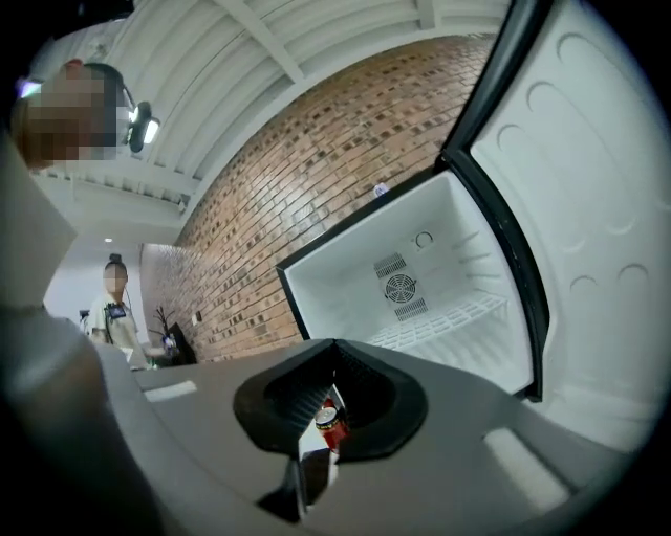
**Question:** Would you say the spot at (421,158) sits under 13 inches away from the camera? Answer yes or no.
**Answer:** No.

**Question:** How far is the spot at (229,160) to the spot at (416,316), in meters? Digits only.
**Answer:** 1.679

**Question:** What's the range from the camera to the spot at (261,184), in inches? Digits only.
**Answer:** 34.6

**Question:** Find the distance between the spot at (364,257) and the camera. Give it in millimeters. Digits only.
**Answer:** 469

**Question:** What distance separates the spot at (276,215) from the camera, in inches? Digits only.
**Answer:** 32.1

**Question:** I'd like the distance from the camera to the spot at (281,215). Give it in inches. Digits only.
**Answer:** 31.6

